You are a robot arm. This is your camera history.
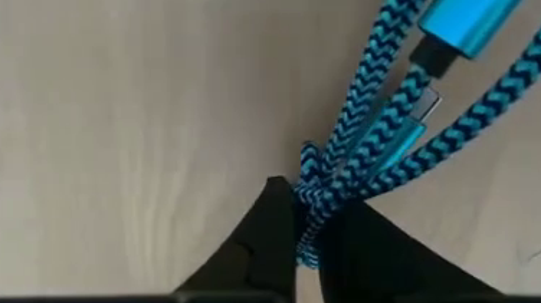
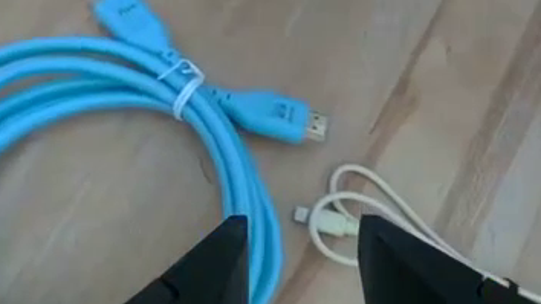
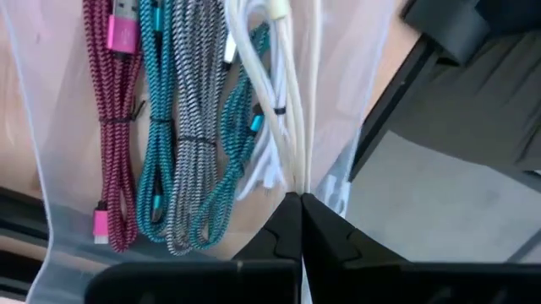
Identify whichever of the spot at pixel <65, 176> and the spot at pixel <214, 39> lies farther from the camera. Farther: the spot at pixel <65, 176>
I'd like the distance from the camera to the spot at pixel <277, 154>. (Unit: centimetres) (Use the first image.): Approximately 12.4 cm.
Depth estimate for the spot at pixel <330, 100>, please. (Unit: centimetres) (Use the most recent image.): Its depth is about 19.9 cm.
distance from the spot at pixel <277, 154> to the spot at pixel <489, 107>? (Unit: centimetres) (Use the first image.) About 5.7 cm apart.
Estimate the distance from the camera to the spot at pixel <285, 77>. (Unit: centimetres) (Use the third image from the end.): The depth is 11.2 cm.
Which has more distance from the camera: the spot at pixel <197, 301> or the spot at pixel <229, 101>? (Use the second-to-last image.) The spot at pixel <229, 101> is the farther one.
